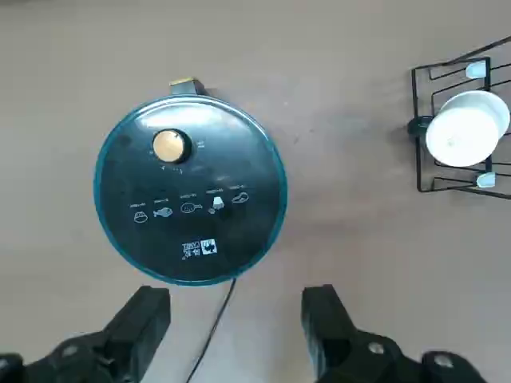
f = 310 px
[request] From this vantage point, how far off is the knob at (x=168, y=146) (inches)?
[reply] 11.9 in
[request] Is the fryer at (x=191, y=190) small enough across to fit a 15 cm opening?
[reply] no
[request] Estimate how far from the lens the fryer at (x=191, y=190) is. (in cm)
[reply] 32.9 cm
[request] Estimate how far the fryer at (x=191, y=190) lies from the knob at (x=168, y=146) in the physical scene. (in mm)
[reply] 53 mm
